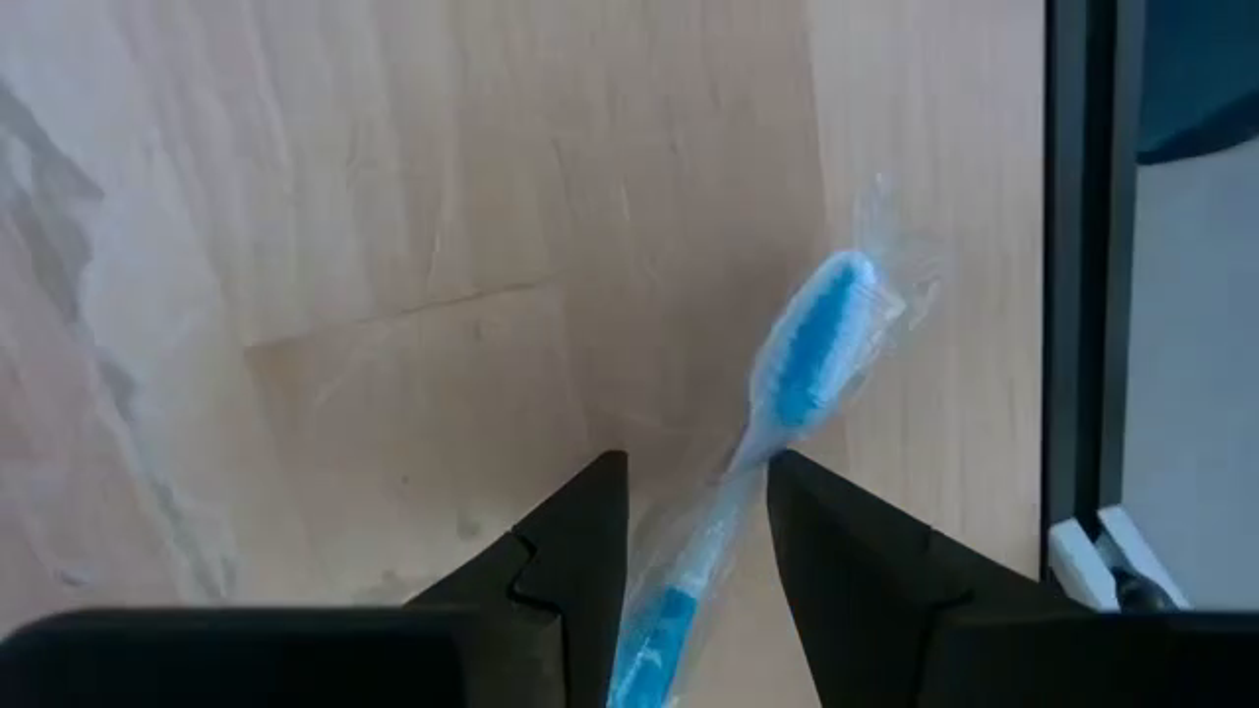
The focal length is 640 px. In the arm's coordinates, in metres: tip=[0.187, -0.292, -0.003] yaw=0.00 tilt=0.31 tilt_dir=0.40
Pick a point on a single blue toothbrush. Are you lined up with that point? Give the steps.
Single blue toothbrush: at (807, 364)
Going straight down, the gripper lands at: (684, 461)
Error right in the image ≈ 0.020 m
Error up in the image ≈ 0.017 m
Image right, in the arm's axes = (cos(yaw), sin(yaw)) = (cos(0.00), sin(0.00)) = (1.000, 0.000)
Image up, in the arm's axes = (-sin(yaw), cos(yaw)) = (0.000, 1.000)
Move = error right · image right + error up · image up = 0.020 · (1.000, 0.000) + 0.017 · (0.000, 1.000) = (0.020, 0.017) m
Goal = tip + move = (0.187, -0.292) + (0.020, 0.017) = (0.207, -0.275) m
Length of the move = √(0.020² + 0.017²) = 0.026 m
Lined up (within 0.02 m)? 0.026 ≥ 0.02, so no
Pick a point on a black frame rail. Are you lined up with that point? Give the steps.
Black frame rail: at (1082, 295)
Going straight down, the gripper lands at: (684, 461)
Error right in the image ≈ 0.085 m
Error up in the image ≈ 0.027 m
Image right, in the arm's axes = (cos(yaw), sin(yaw)) = (cos(0.00), sin(0.00)) = (1.000, 0.000)
Image up, in the arm's axes = (-sin(yaw), cos(yaw)) = (0.000, 1.000)
Move = error right · image right + error up · image up = 0.085 · (1.000, 0.000) + 0.027 · (0.000, 1.000) = (0.085, 0.027) m
Goal = tip + move = (0.187, -0.292) + (0.085, 0.027) = (0.272, -0.265) m
Length of the move = √(0.085² + 0.027²) = 0.089 m
Lined up (within 0.02 m)? 0.089 ≥ 0.02, so no
